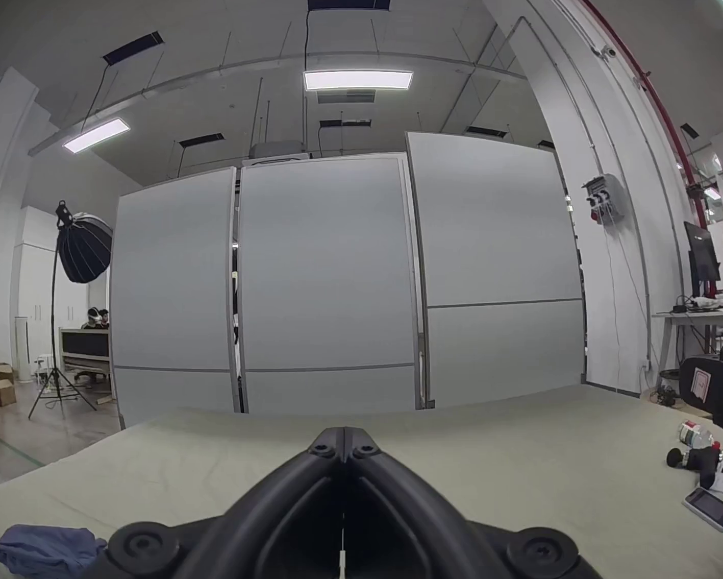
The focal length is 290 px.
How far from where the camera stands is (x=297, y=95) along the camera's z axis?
5.181 metres

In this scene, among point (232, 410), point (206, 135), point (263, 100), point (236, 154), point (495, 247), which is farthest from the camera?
point (236, 154)

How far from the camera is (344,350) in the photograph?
1521mm

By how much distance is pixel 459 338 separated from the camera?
155.1cm

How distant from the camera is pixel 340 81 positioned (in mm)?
2745

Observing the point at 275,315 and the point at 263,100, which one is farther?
the point at 263,100

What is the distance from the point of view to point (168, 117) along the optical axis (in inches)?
189.15

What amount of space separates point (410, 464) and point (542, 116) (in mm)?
8078

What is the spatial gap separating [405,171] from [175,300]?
1598mm

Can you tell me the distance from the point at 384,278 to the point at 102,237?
3074 mm

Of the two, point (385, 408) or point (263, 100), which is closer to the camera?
point (385, 408)

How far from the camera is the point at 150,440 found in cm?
70.0

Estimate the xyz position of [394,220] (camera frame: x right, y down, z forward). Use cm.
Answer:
(18.9, -39.0, 161.4)

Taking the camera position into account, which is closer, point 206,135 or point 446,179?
point 446,179

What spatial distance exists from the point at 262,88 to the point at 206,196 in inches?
191.92

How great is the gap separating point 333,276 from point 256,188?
0.720 meters

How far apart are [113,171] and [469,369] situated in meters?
9.526

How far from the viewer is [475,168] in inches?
66.13

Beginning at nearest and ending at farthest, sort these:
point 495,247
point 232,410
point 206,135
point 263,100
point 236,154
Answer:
1. point 232,410
2. point 495,247
3. point 263,100
4. point 206,135
5. point 236,154

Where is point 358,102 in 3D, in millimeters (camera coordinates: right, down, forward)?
(-23, -4202, 5681)

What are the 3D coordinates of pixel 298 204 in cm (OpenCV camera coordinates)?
(-35.7, -49.3, 160.0)

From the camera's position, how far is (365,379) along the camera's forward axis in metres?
1.511

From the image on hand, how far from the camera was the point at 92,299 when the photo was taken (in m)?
4.848
